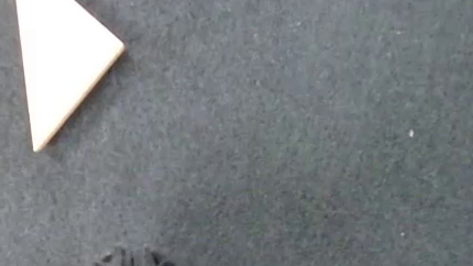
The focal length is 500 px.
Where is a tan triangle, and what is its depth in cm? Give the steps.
Position in the image: (63, 42)
Opposite edges: (21, 48), (115, 37)
Size in pixels = sqrt((115 - 21)^2 + (48 - 37)^2) = 95 px
Actual size ≈ 2.3 cm
Depth = focal length * actual size / size in pixels = 500 * 2.3 / 95 = 12.1 cm
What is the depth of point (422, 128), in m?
0.14
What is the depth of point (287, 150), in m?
0.14
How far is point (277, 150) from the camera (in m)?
0.14
